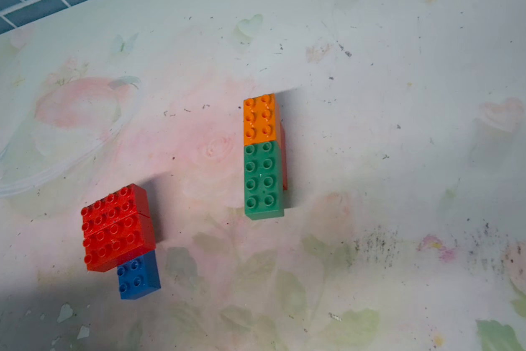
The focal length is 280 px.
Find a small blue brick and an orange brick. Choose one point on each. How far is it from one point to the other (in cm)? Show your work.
Small blue brick: pixel (137, 274), depth ≈ 28.3 cm
Orange brick: pixel (260, 109), depth ≈ 27.3 cm
Gap in the image plane ≈ 19.5 cm
Depth gap = 28.3 − 27.3 = 1.0 cm
Total distance = √(gap in the image plane² + depth gap²) = √(19.5² + 1.0²) = 19.5 cm
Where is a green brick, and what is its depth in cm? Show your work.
Location: (263, 155)
Opposite edges: (244, 181), (281, 180)
Size in pixels = √((281 − 244)² + (181 − 180)²) = 37 px
True size ≈ 3.4 cm
Distance from the camera = focal length × true size ÷ size in pixels = 280 × 3.4 ÷ 37 = 25.7 cm
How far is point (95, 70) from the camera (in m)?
0.416
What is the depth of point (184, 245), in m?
0.302
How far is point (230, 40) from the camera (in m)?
0.363
